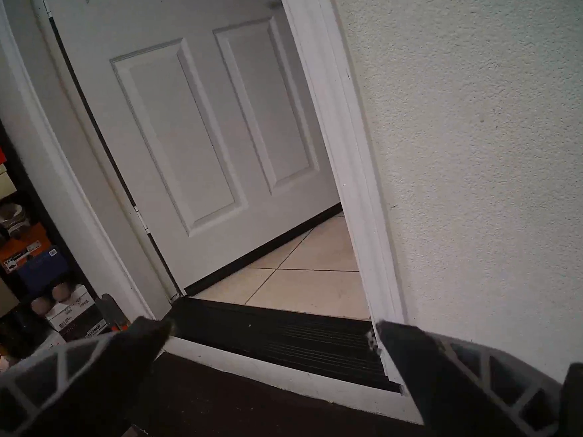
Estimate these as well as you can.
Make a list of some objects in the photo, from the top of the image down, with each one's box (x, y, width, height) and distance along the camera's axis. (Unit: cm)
sneaker: [51, 282, 20, 20], 117.5 cm
sneaker: [30, 296, 24, 21], 112.2 cm

